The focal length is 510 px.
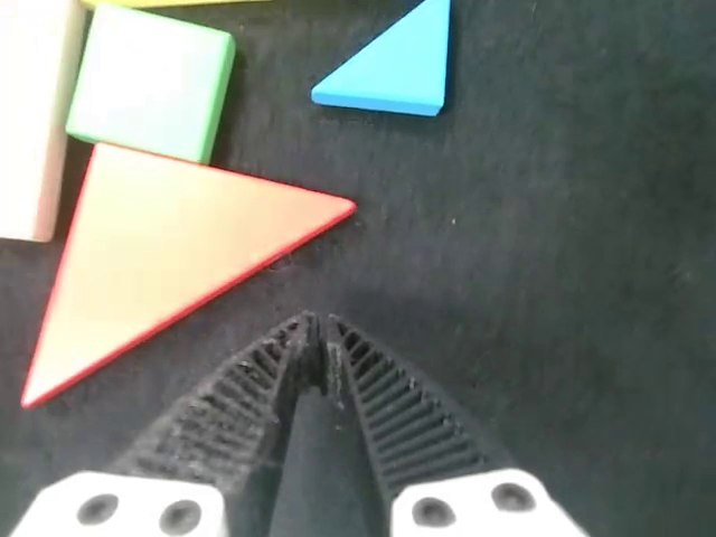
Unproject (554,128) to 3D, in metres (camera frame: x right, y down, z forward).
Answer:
(0.056, -0.037, 0.140)

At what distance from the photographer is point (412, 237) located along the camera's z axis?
0.137 metres

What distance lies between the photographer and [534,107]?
140mm

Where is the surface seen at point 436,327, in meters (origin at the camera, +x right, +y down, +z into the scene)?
(0.023, 0.018, 0.135)

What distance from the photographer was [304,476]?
0.131 meters

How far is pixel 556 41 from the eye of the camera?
0.142 m

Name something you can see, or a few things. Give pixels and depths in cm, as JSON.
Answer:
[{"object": "big red triangle", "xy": [157, 252], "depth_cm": 12.7}, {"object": "blue triangle", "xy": [403, 68], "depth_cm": 13.0}]

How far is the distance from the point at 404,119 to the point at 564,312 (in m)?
0.068

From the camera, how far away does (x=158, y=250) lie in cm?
12.7

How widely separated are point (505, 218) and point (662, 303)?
0.048 metres

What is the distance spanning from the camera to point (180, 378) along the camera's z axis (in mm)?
132

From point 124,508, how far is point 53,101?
0.108m

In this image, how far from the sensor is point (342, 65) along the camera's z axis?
130 mm

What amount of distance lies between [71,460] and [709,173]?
187 mm

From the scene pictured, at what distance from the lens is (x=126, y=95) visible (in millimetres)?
129
